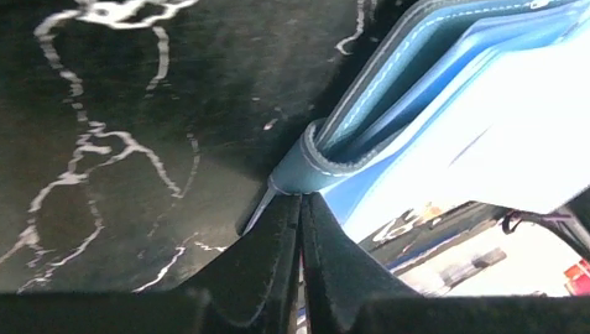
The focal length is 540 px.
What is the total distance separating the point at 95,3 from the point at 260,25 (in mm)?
28

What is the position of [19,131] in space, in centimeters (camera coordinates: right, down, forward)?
(-4.0, -0.5, 7.8)

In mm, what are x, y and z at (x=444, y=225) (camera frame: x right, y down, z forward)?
(108, 42, 388)

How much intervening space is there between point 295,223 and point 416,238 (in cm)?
26.9

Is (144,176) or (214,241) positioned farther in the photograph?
(214,241)

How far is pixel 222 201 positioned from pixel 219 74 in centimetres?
5.3

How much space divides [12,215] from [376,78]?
7.2 centimetres

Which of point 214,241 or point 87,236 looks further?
point 214,241

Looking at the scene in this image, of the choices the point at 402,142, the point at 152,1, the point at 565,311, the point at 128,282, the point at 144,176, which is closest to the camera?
the point at 565,311

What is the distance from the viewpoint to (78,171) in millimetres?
94

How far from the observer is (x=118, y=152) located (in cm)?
9.6

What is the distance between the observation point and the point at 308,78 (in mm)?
108

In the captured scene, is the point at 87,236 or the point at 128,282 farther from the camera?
the point at 128,282

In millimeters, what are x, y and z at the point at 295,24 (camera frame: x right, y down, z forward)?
(0, -24, 89)

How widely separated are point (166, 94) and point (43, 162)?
0.88 inches

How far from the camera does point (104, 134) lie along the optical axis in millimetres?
89

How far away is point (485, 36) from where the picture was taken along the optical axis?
0.11m

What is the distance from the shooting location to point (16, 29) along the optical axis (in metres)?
0.06

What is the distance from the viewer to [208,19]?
78mm

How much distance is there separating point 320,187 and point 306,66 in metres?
0.04

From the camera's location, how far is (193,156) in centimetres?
11.1

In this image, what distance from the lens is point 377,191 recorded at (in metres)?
0.15

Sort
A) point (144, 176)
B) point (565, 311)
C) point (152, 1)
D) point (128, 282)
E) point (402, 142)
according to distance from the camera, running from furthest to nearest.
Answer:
point (128, 282) → point (402, 142) → point (144, 176) → point (152, 1) → point (565, 311)
